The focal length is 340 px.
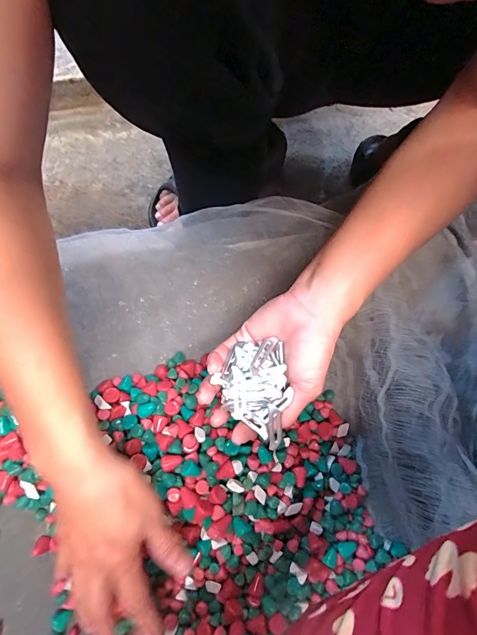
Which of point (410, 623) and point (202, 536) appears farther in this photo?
point (202, 536)

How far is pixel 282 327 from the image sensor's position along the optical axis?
0.270 meters

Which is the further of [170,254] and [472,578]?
[170,254]

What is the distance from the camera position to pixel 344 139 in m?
0.590

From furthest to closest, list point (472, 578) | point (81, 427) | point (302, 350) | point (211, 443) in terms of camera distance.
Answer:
point (211, 443) → point (302, 350) → point (81, 427) → point (472, 578)

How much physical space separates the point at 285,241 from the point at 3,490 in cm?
35.6

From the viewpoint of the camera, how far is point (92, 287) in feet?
1.118

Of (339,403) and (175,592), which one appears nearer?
(175,592)

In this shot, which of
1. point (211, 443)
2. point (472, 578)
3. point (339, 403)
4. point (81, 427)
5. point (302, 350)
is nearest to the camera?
point (472, 578)

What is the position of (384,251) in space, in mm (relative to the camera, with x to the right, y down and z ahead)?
(114, -51, 267)

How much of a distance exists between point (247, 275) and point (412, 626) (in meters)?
0.300

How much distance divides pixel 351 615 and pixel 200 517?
5.44 inches

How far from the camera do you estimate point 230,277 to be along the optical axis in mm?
364

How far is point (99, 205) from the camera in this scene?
533 mm

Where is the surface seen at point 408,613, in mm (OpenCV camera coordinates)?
(72, 125, 133)

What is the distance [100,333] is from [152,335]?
48 mm

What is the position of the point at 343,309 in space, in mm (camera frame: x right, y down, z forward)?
(82, -6, 264)

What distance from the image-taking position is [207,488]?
0.902 ft

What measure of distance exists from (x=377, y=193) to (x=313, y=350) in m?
0.138

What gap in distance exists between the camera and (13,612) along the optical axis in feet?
0.930

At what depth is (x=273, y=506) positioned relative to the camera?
0.273 meters

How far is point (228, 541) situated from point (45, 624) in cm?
18.0

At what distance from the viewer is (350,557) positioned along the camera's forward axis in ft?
0.961
